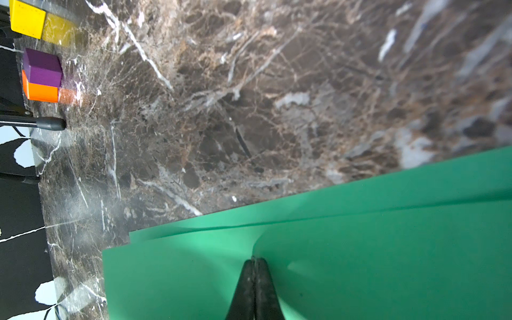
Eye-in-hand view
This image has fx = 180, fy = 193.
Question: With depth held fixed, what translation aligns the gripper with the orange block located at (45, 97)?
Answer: 30 centimetres to the left, 5 centimetres up

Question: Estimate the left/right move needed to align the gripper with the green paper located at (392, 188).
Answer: 5 centimetres to the right

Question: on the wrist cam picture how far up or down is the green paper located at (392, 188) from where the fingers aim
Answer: 5 centimetres up

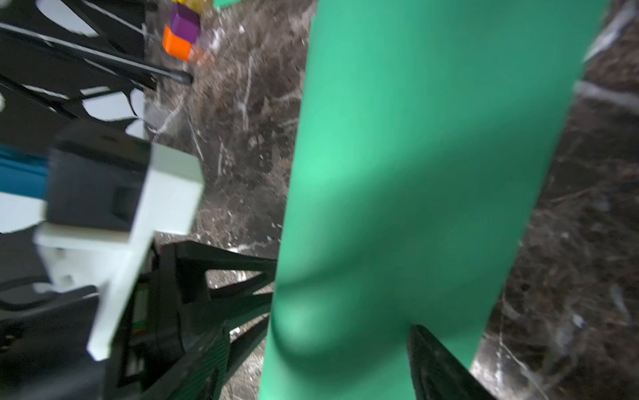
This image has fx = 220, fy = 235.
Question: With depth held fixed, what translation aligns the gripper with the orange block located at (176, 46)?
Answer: 21 centimetres to the left, 14 centimetres up

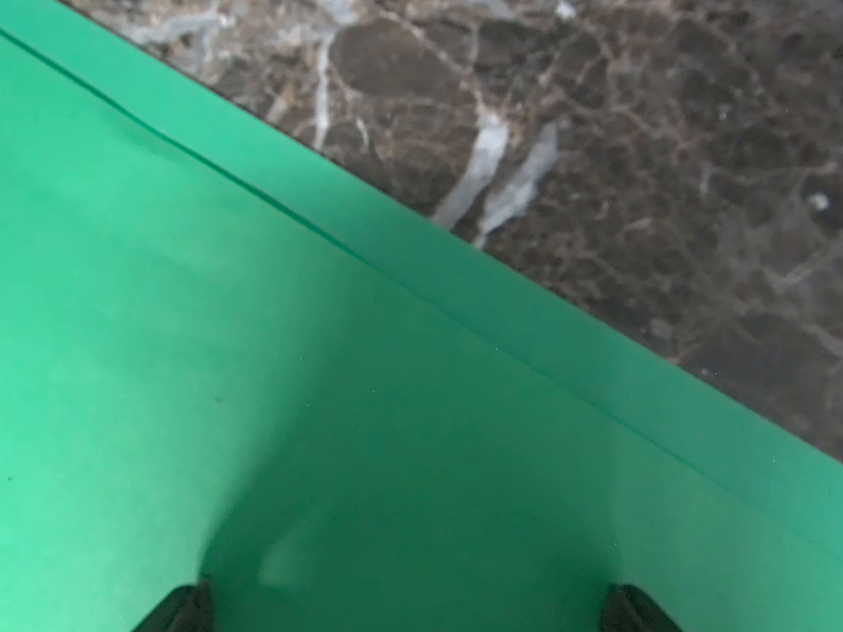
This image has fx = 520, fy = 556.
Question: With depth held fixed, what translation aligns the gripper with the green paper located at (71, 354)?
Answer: 6 centimetres to the left, 4 centimetres up

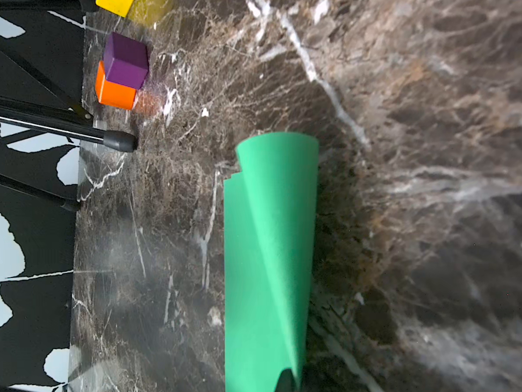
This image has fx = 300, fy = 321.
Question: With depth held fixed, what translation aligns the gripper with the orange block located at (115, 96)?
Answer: 17 centimetres to the left, 5 centimetres up

